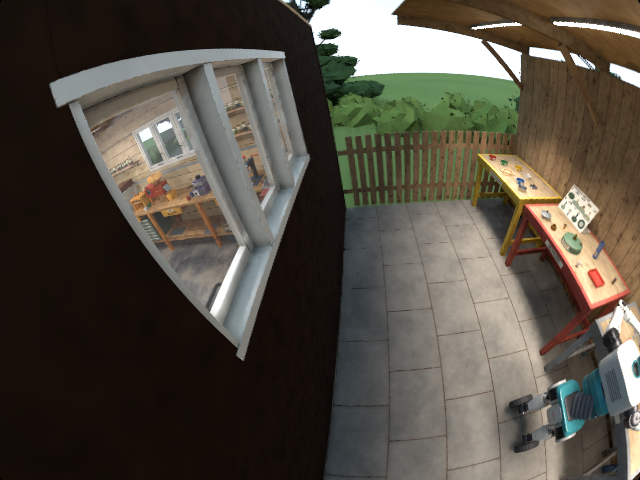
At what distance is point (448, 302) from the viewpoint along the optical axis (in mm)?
2070

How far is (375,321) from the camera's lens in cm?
211.9

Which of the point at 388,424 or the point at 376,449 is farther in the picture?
the point at 388,424

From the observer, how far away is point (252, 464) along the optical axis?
1.512 ft

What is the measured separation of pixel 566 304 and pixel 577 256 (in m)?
0.949

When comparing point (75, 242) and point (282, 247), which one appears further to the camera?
point (282, 247)

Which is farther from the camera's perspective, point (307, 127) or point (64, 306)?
point (307, 127)

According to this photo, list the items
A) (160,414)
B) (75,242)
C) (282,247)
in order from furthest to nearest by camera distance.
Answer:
(282,247), (160,414), (75,242)

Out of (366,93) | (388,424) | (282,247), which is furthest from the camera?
(366,93)

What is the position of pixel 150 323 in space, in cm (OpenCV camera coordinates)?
(-26.9, 13.2, 29.8)

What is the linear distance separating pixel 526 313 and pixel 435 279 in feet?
3.593

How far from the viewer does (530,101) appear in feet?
5.861

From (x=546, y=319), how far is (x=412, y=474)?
1.915m

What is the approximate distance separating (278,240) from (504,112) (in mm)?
6625

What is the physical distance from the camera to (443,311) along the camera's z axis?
2.015 m

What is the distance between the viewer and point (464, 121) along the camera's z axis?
14.903 feet

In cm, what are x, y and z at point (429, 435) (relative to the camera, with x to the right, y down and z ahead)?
(81.7, 145.8, 123.7)

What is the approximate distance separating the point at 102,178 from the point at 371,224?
311.5cm

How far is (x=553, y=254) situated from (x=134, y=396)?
2.433 m

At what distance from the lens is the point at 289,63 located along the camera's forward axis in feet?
3.656

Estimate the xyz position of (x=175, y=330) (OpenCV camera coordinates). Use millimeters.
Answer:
(-255, 160, 350)

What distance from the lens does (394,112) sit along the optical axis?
5567mm

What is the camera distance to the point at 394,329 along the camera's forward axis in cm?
201.2
